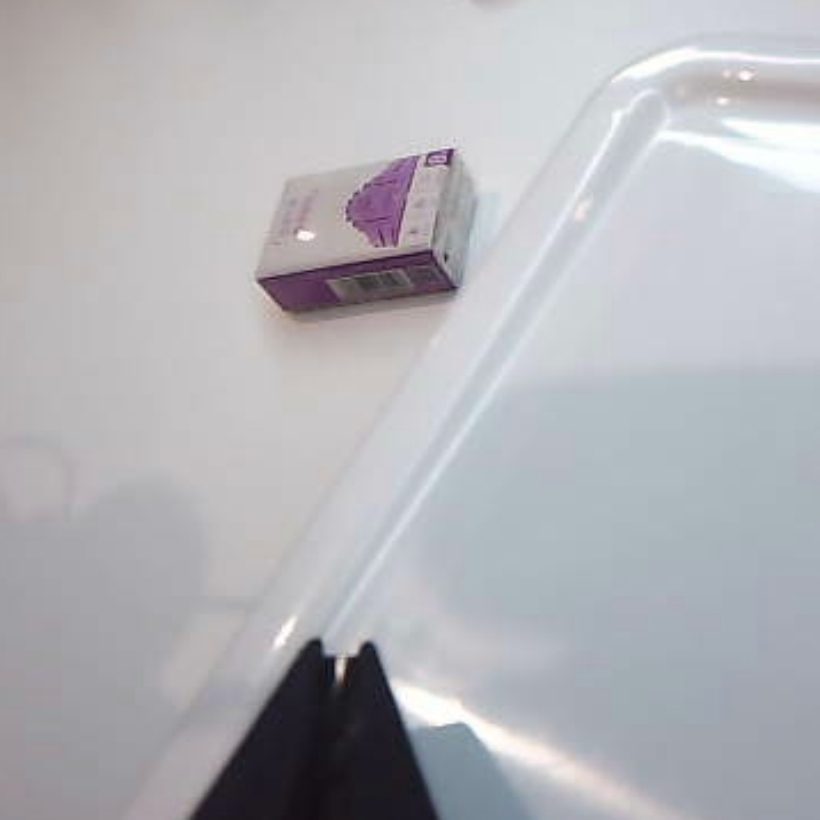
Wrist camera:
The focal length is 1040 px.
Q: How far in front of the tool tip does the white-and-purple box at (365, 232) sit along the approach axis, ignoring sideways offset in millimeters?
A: ~272 millimeters
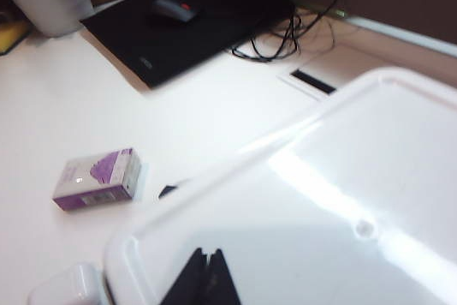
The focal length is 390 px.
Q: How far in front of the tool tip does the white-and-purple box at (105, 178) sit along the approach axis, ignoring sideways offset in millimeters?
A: ~234 millimeters
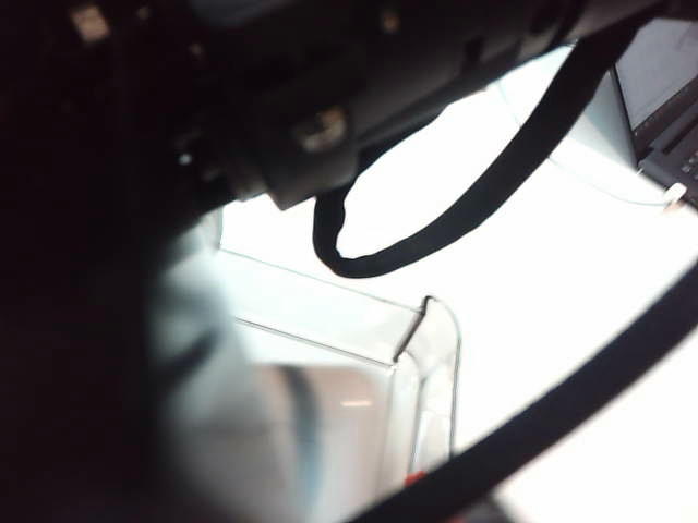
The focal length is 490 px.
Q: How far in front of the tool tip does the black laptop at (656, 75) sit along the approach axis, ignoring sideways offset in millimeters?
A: ~349 millimeters
